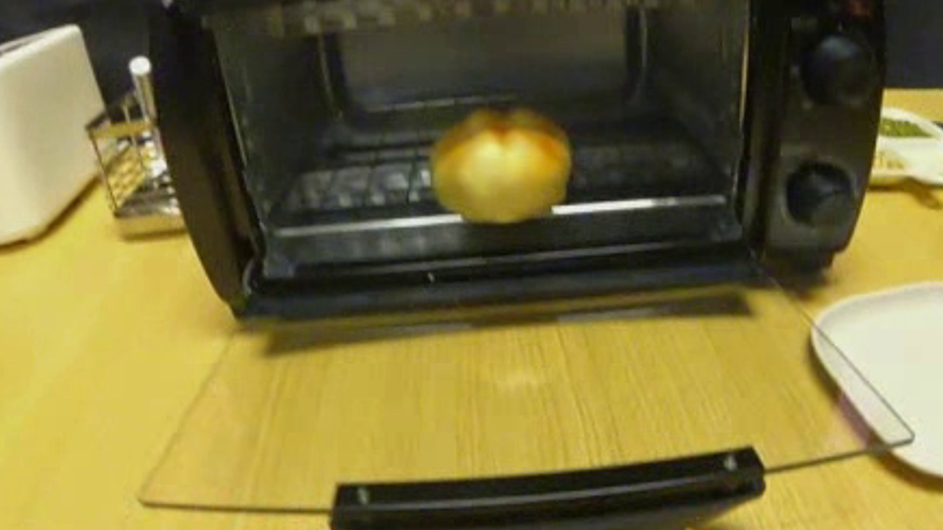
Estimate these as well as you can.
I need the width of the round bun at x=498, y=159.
6.4 centimetres

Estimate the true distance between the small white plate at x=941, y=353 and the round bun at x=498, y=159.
23.5 centimetres

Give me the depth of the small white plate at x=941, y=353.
28.0 centimetres

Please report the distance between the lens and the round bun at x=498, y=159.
30.8 centimetres

